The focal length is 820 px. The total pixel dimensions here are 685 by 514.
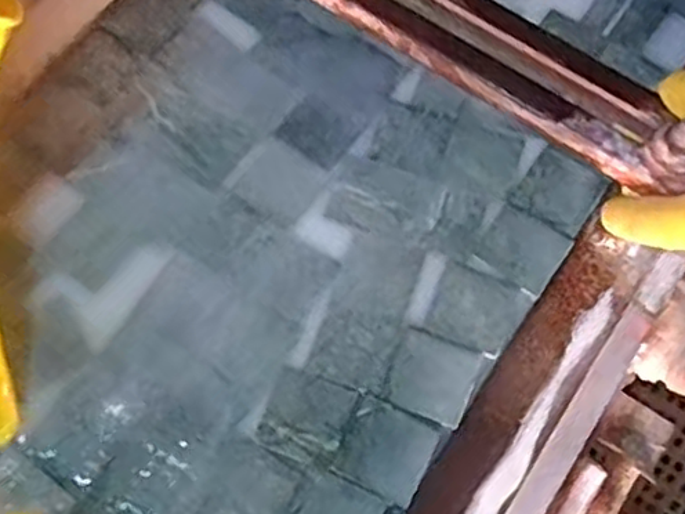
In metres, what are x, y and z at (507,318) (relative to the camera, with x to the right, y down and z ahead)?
(0.099, 0.037, 0.485)

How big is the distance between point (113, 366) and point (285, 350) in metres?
0.100

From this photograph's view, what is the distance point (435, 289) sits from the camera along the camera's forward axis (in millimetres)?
493

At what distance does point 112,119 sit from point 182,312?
0.137 metres

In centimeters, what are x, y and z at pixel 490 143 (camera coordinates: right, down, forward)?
(9.6, -7.4, 52.5)

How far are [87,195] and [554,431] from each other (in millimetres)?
317

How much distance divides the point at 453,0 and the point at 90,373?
29.3cm

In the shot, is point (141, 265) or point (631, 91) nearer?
point (631, 91)

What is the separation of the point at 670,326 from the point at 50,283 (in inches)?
15.87

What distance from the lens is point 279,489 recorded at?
459 millimetres

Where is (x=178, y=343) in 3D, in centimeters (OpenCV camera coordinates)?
(-9.7, 5.1, 48.8)

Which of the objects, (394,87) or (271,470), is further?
(394,87)

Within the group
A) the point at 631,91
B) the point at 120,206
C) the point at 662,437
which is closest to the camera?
the point at 631,91

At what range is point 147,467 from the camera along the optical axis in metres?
0.464

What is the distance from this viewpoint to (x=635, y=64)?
1.777 ft

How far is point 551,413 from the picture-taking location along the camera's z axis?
0.472 metres

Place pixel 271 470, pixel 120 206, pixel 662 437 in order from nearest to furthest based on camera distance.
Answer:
1. pixel 271 470
2. pixel 120 206
3. pixel 662 437

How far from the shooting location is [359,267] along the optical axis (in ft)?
1.640

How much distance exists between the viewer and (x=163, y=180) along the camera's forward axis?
0.521m

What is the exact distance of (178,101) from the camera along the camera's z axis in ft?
1.761

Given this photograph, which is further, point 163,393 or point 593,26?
point 593,26

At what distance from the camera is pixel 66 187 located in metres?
0.516

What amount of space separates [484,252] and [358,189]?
0.088 meters
